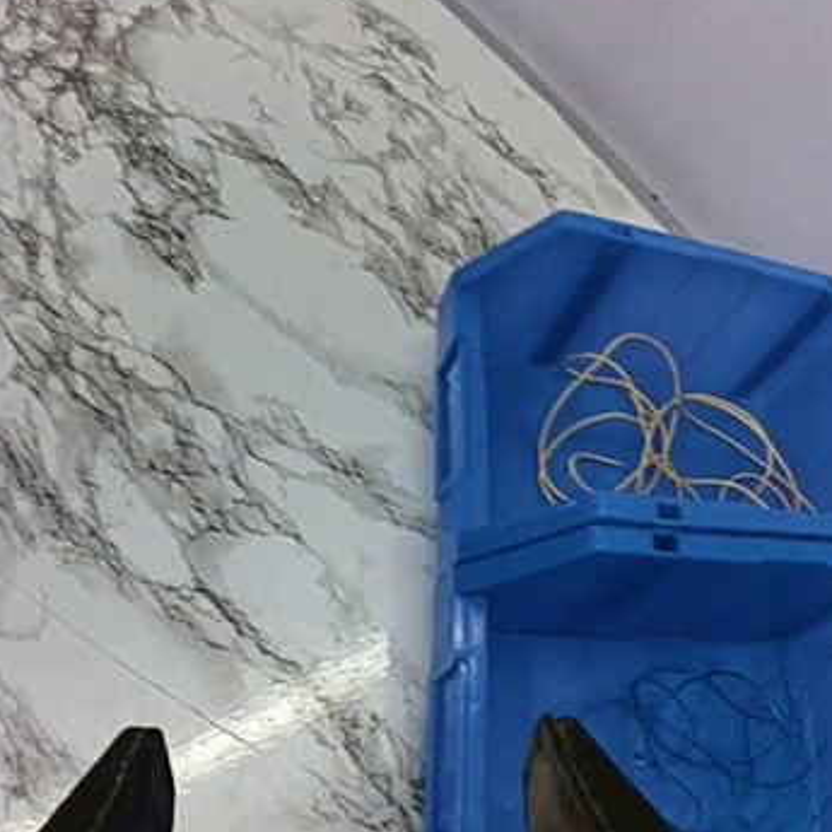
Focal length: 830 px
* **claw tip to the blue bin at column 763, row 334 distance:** 40.5 centimetres
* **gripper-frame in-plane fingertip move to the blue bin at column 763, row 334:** right: 23.3 centimetres, down: 9.0 centimetres
